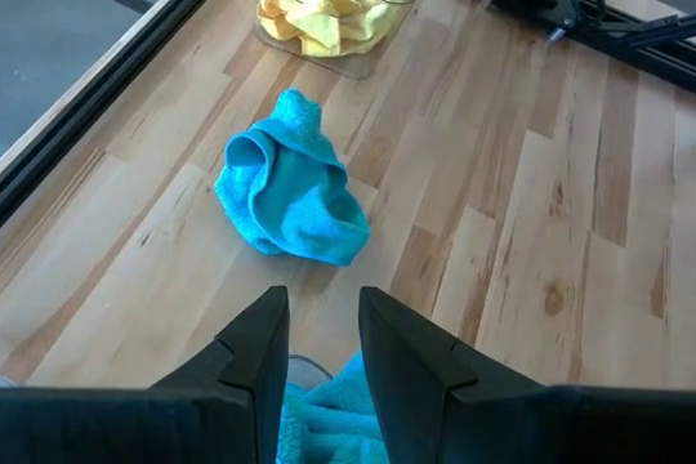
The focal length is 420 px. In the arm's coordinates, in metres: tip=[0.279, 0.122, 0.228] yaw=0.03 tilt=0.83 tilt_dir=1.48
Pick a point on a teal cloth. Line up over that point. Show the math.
Teal cloth: pixel (329, 427)
Spot straight below the gripper: (265, 402)
Error right in the picture ~ 0.030 m
Error up in the picture ~ -0.021 m
Picture right, in the arm's axes = (cos(yaw), sin(yaw)) = (cos(0.03), sin(0.03)) = (1.000, 0.030)
Picture up, in the arm's axes = (-sin(yaw), cos(yaw)) = (-0.030, 1.000)
Move = error right * picture right + error up * picture up = 0.030 * (1.000, 0.030) + (-0.021) * (-0.030, 1.000) = (0.031, -0.020) m
Goal = tip + move = (0.279, 0.122) + (0.031, -0.020) = (0.310, 0.102) m
Length of the move = sqrt(0.031**2 + (-0.020)**2) = 0.037 m
Lined up already (within 0.02 m)? 0.037 >= 0.02, so no
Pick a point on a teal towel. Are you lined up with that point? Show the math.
Teal towel: pixel (285, 199)
Spot straight below the gripper: (265, 402)
Error right in the picture ~ 0.008 m
Error up in the picture ~ 0.150 m
Picture right, in the arm's axes = (cos(yaw), sin(yaw)) = (cos(0.03), sin(0.03)) = (1.000, 0.030)
Picture up, in the arm's axes = (-sin(yaw), cos(yaw)) = (-0.030, 1.000)
Move = error right * picture right + error up * picture up = 0.008 * (1.000, 0.030) + 0.150 * (-0.030, 1.000) = (0.004, 0.150) m
Goal = tip + move = (0.279, 0.122) + (0.004, 0.150) = (0.283, 0.272) m
Length of the move = sqrt(0.004**2 + 0.150**2) = 0.150 m
Lined up (within 0.02 m)? 0.150 >= 0.02, so no
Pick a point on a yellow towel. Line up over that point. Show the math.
Yellow towel: pixel (340, 26)
Spot straight below the gripper: (265, 402)
Error right in the picture ~ 0.065 m
Error up in the picture ~ 0.364 m
Picture right, in the arm's axes = (cos(yaw), sin(yaw)) = (cos(0.03), sin(0.03)) = (1.000, 0.030)
Picture up, in the arm's axes = (-sin(yaw), cos(yaw)) = (-0.030, 1.000)
Move = error right * picture right + error up * picture up = 0.065 * (1.000, 0.030) + 0.364 * (-0.030, 1.000) = (0.054, 0.366) m
Goal = tip + move = (0.279, 0.122) + (0.054, 0.366) = (0.333, 0.488) m
Length of the move = sqrt(0.054**2 + 0.366**2) = 0.370 m
Lined up already (within 0.02 m)? 0.370 >= 0.02, so no
